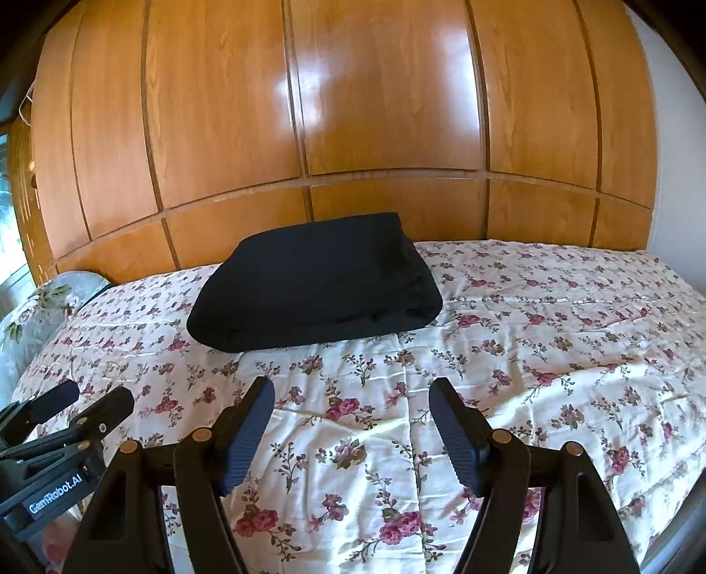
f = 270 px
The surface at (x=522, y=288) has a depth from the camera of 14 in.
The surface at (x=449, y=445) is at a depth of 3 in.
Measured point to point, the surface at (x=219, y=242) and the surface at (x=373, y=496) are 24 in apart.
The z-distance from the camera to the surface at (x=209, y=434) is 3 in.
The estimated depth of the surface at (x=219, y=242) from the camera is 23 in.
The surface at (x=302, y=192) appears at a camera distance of 21 in.
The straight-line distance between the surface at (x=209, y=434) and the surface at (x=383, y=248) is 12 in.
